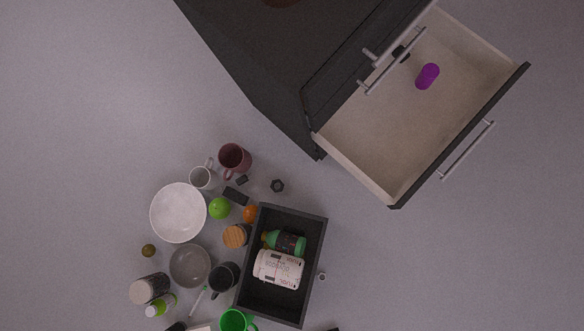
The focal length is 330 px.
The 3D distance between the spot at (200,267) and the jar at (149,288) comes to 16 centimeters.
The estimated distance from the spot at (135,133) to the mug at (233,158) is 36 centimeters.
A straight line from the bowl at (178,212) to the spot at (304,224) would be 42 centimeters long.
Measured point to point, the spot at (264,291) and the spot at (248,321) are 10 centimeters apart.
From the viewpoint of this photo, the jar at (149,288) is 95 centimeters away.
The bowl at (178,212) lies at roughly 109 centimeters from the camera.
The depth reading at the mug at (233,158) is 109 centimeters.
